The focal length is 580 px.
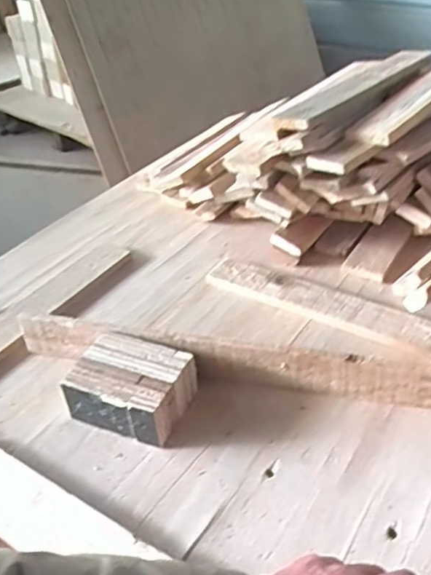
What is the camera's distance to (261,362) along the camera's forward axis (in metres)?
0.663

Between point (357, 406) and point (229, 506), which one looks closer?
point (229, 506)

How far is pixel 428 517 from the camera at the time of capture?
53.8 centimetres

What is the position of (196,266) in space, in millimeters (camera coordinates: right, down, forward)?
(-29, -33, 902)

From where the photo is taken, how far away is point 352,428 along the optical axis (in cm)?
62.8

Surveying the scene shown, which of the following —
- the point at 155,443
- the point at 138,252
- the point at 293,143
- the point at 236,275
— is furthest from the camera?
the point at 138,252

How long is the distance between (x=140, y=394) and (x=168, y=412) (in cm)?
3.7

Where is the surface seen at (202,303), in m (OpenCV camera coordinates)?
(-0.018, 0.023, 0.831)

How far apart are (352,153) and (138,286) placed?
0.366m

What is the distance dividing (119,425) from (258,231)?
1.459ft

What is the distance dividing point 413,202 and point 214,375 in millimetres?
378

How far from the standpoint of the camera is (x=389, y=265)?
2.777 feet

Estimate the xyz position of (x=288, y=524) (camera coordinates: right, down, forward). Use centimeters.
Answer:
(6.9, 22.2, 54.7)

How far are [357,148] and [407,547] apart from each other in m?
0.472

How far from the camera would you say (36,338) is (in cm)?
75.1

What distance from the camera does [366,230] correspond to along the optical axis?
3.059 ft

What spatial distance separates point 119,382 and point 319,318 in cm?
28.7

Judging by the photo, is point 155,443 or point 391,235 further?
point 391,235

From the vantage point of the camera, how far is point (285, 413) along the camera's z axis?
0.651m

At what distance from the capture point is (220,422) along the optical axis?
0.651m

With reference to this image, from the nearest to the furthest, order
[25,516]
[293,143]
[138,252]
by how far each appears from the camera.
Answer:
[25,516] < [293,143] < [138,252]

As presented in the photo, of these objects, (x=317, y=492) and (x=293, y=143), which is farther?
(x=293, y=143)

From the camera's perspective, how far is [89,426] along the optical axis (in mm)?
654
